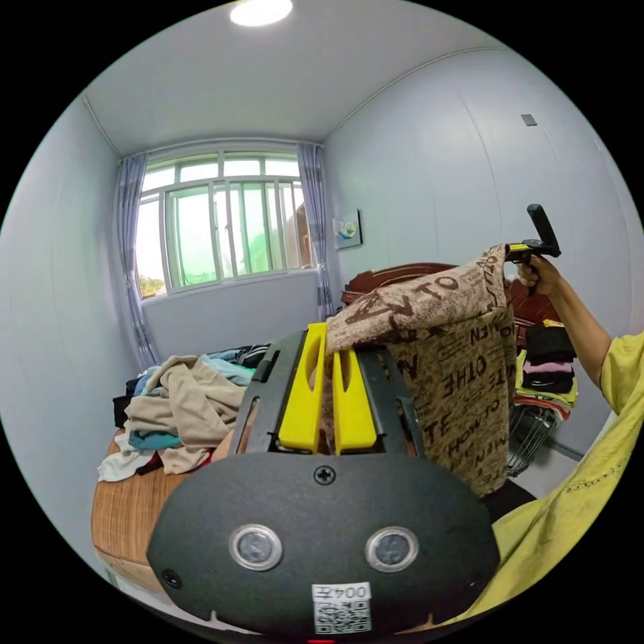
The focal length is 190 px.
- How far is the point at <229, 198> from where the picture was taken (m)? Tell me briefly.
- It's about 2.36m away.
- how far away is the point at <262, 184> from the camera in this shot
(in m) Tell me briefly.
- Somewhere near 2.56m.
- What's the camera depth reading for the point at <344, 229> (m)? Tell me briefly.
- Roughly 2.82m.
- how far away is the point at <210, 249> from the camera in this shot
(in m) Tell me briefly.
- Maybe 2.43m.
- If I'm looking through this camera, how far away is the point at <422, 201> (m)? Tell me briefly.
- Depth: 1.51m.
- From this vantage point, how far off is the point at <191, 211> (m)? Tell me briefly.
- It's roughly 2.15m from the lens.
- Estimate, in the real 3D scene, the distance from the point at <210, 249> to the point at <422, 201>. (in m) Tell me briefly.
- About 2.91m apart.
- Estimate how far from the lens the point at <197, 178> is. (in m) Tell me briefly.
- About 1.99m.
